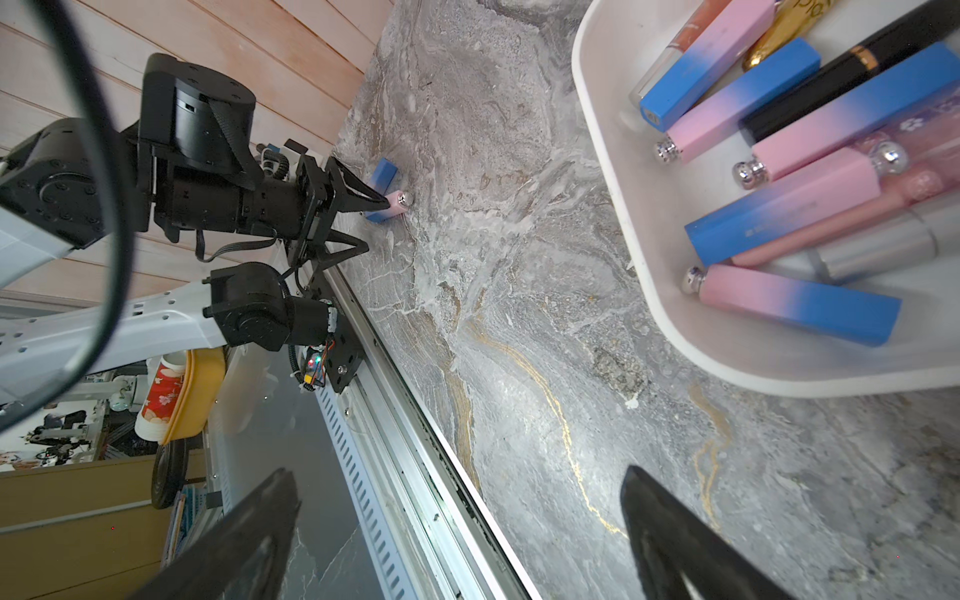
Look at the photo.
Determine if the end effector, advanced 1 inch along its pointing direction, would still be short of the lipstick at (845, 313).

yes

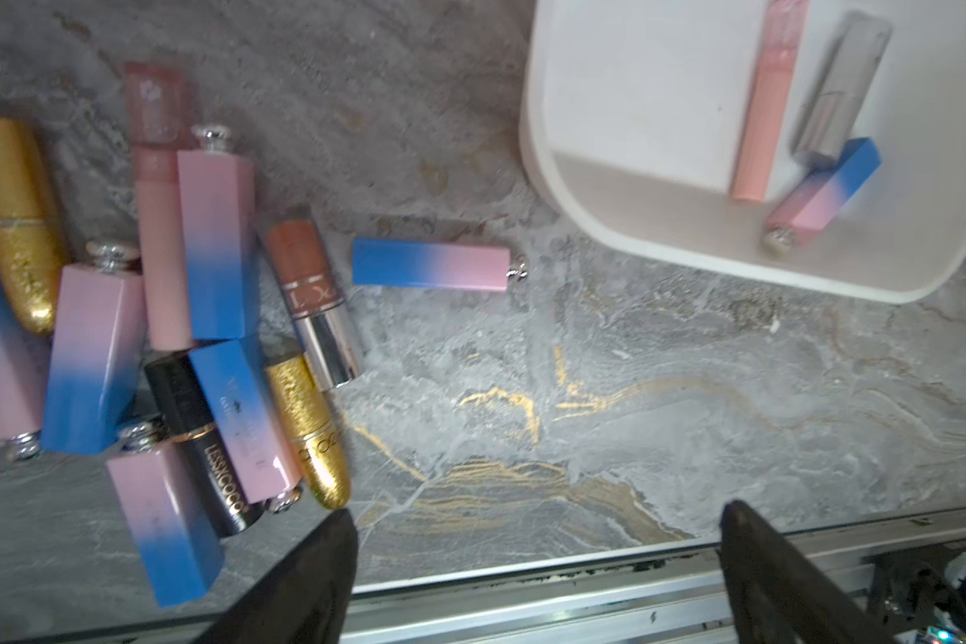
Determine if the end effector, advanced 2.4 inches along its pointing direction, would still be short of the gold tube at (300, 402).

yes

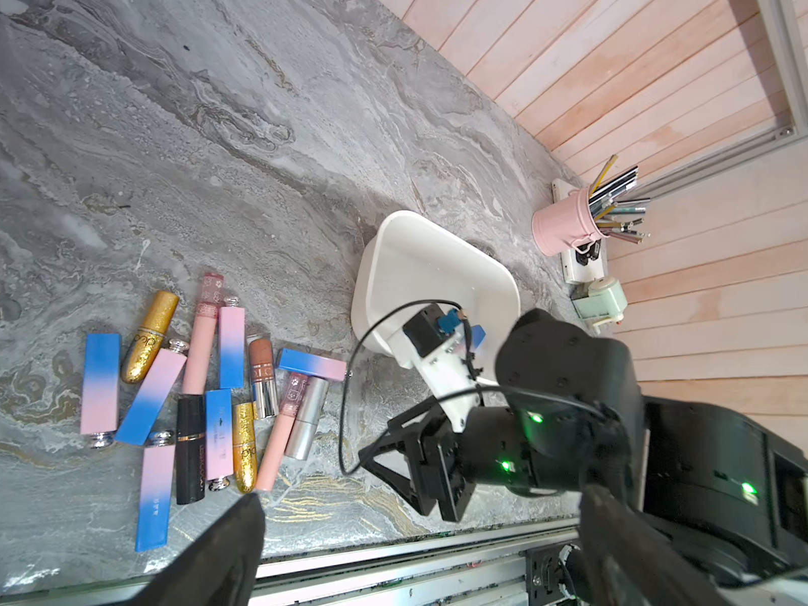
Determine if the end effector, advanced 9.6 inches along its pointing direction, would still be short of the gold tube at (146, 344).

no

